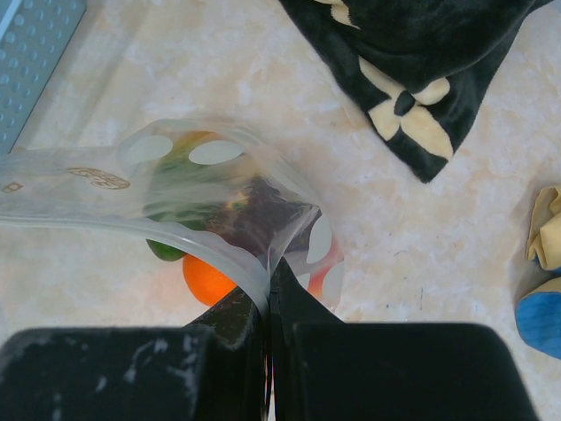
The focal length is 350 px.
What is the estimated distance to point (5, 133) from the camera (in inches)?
11.92

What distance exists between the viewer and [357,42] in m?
0.338

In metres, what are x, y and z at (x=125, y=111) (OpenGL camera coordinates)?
(-0.151, 0.097, -0.336)

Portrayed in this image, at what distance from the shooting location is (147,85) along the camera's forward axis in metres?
0.339

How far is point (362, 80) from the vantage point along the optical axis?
13.85 inches

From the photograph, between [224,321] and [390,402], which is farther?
[224,321]

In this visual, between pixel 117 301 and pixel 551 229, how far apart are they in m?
0.437

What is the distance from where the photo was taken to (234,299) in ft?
0.311

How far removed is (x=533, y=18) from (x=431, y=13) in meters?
0.218

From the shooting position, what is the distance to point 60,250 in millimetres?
326

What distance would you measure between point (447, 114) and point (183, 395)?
395 millimetres

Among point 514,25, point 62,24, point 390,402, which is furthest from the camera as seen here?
point 62,24

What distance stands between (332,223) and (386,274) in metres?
0.080

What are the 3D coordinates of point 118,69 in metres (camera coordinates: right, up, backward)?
(-0.158, 0.137, -0.336)

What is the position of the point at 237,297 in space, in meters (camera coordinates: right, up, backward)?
(-0.012, -0.024, -0.096)

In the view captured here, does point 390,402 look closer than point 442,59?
Yes

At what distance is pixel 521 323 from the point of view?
1.251 feet

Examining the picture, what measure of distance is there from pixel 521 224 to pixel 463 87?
17.1 centimetres

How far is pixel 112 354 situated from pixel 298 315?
0.185 feet

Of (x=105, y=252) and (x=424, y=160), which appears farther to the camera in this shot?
(x=424, y=160)

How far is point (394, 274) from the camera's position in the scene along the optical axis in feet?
1.209

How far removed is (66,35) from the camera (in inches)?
12.48

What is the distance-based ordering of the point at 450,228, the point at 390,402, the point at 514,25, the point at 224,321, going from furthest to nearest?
the point at 450,228, the point at 514,25, the point at 224,321, the point at 390,402
